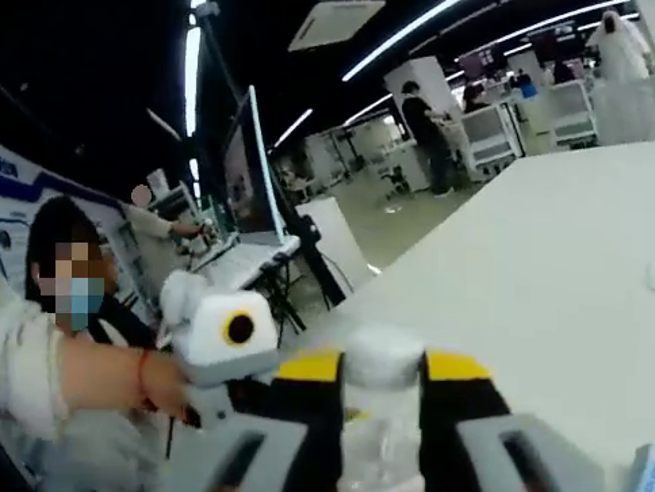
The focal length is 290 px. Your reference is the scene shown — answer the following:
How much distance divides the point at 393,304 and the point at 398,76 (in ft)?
19.49

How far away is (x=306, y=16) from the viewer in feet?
7.12

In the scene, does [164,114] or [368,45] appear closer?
[164,114]

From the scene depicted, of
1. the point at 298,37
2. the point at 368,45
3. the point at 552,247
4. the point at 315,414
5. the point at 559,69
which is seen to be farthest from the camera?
the point at 368,45

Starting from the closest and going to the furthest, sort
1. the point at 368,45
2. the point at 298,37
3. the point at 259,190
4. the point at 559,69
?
the point at 259,190, the point at 559,69, the point at 298,37, the point at 368,45

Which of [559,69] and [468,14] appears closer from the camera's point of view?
[559,69]

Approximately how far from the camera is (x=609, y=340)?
0.480ft

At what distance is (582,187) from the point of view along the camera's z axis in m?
0.38

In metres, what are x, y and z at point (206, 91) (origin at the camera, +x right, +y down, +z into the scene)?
(-1.780, -2.057, 3.271)

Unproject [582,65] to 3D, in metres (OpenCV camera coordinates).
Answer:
(2.352, -1.738, 1.447)

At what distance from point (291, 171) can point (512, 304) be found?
5.63 meters

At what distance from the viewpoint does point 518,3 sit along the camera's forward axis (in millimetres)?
2708

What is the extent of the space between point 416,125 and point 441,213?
1.16m

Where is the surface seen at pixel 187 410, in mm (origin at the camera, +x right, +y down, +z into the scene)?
(-121, 133, 185)

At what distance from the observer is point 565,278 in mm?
249

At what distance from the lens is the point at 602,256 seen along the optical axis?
227 mm

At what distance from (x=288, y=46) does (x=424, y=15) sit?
2.07 metres

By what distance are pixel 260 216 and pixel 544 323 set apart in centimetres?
43.0

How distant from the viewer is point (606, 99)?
53.4 centimetres

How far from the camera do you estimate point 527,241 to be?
35.9cm

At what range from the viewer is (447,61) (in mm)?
4801

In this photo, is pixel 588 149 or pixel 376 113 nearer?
pixel 588 149

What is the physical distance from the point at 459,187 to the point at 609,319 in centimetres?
349.7
